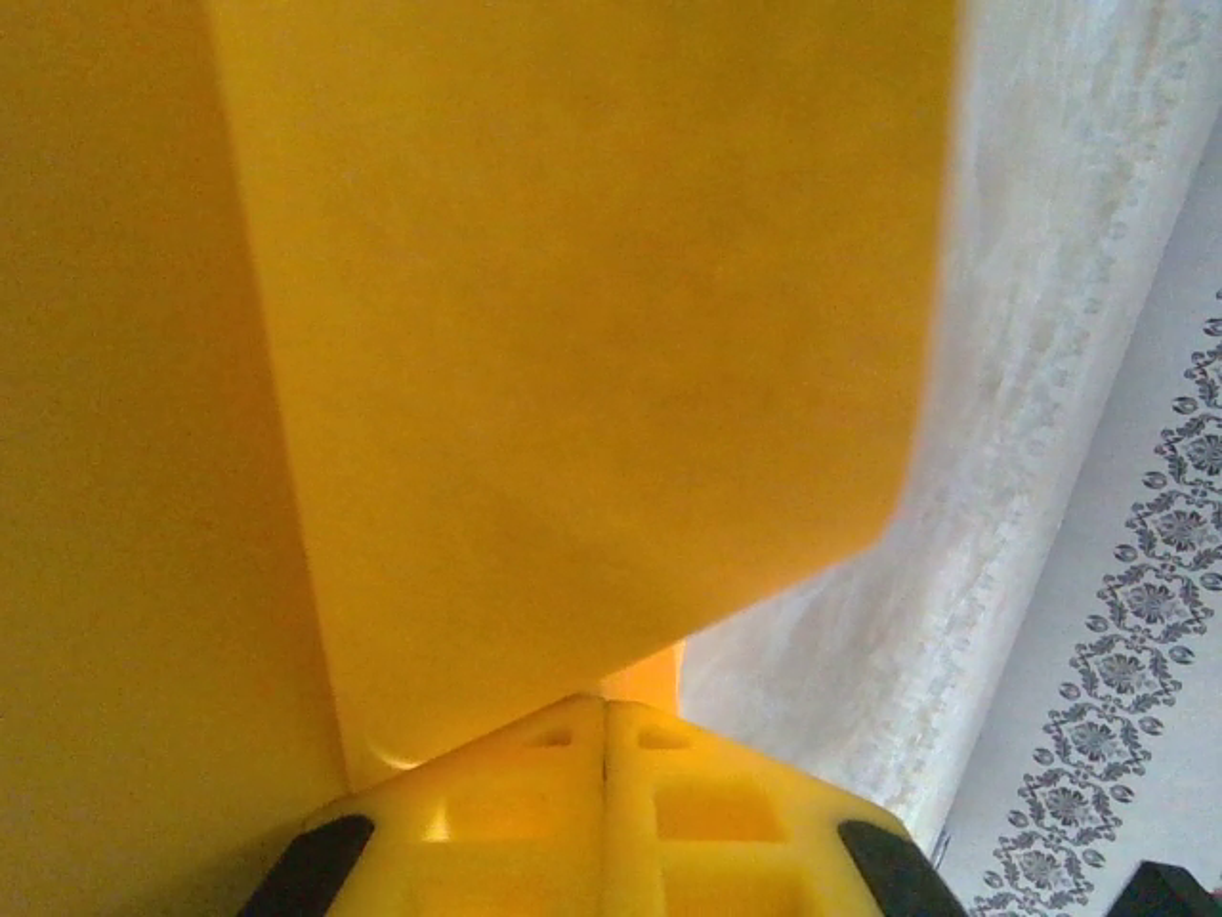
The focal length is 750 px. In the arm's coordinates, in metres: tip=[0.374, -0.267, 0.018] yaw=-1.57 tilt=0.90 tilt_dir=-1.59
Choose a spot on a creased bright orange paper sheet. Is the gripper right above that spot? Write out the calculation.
Creased bright orange paper sheet: pixel (575, 344)
Spot straight below the gripper: (580, 723)
Gap right in the picture ≈ -0.001 m
Gap up in the picture ≈ 0.050 m
Picture right, in the arm's axes = (cos(yaw), sin(yaw)) = (cos(-1.57), sin(-1.57)) = (0.001, -1.000)
Picture up, in the arm's axes = (-sin(yaw), cos(yaw)) = (1.000, 0.001)
Move = gap right × picture right + gap up × picture up = -0.001 × (0.001, -1.000) + 0.050 × (1.000, 0.001) = (0.050, 0.001) m
New position = tip + move = (0.374, -0.267) + (0.050, 0.001) = (0.424, -0.266) m
Distance to move = √(0.050² + 0.001²) = 0.050 m
Lined up (within 0.02 m)? 0.050 ≥ 0.02, so no
